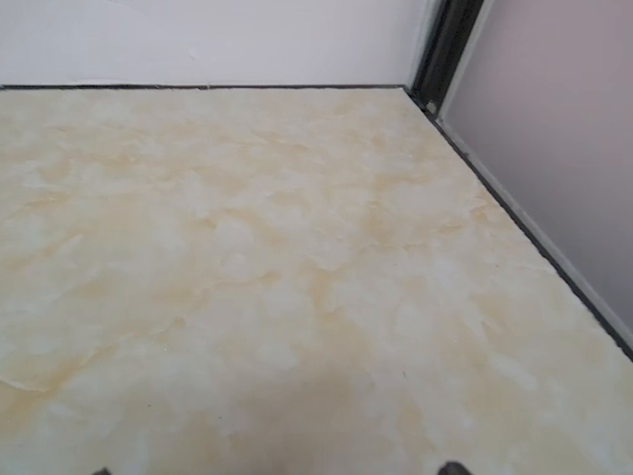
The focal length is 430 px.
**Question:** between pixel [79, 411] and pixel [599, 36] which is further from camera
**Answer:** pixel [599, 36]

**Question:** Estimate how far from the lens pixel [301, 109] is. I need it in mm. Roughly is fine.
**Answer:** about 404 mm

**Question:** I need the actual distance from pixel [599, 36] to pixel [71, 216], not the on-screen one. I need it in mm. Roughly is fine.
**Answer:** about 401 mm

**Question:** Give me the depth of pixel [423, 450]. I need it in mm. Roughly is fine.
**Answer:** about 206 mm

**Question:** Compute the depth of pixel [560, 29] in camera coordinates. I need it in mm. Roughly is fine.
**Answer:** about 382 mm

